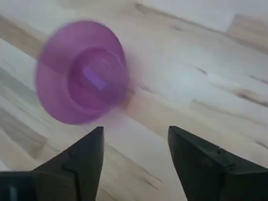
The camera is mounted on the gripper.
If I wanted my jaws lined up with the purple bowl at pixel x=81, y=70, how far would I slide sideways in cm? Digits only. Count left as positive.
6.3
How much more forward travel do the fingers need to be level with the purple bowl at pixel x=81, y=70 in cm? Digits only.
16.0
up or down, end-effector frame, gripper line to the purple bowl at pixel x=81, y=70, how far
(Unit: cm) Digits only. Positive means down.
-0.6
